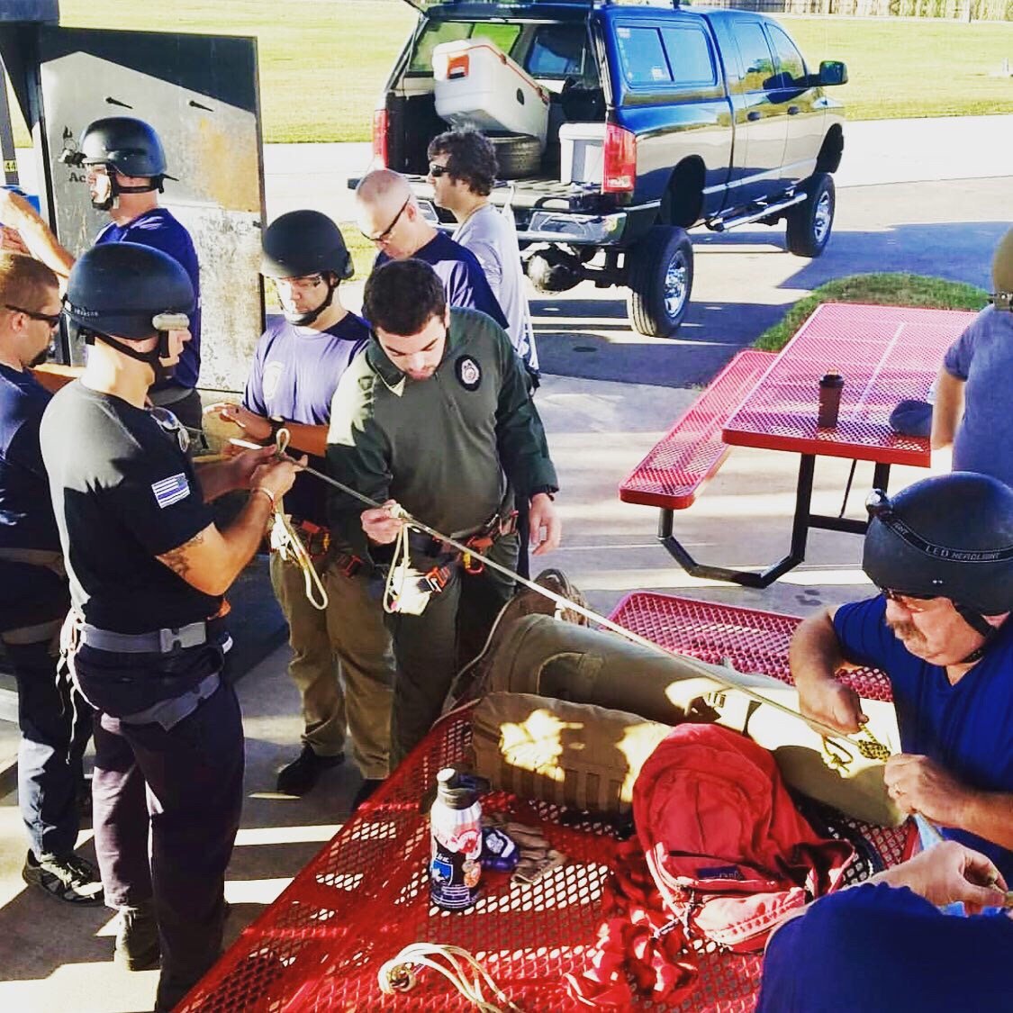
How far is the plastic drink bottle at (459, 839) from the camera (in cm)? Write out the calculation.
Edge pixels: (454, 768), (452, 911)
Actual size ≈ 32.4 cm
Size in the image = √((454 - 452)² + (911 - 768)²) = 143 px
Focal length ≈ 1190 px
Distance from the camera = focal length · actual size / size in the image = 1190 · 32.4 / 143 = 269.6 cm
